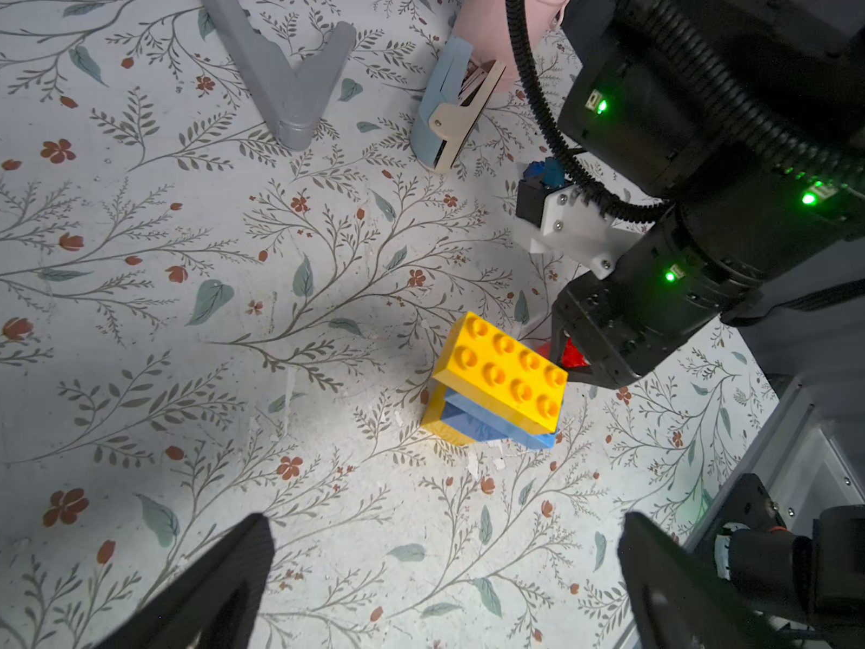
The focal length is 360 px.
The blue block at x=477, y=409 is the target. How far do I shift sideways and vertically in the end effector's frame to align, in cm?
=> You'd move 1.8 cm to the right and 3.7 cm down.
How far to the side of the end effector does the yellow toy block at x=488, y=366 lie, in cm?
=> From here, 2.2 cm to the right.
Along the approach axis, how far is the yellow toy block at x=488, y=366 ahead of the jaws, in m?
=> About 0.085 m, forward only.
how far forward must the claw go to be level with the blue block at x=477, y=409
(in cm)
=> 9.2 cm more.
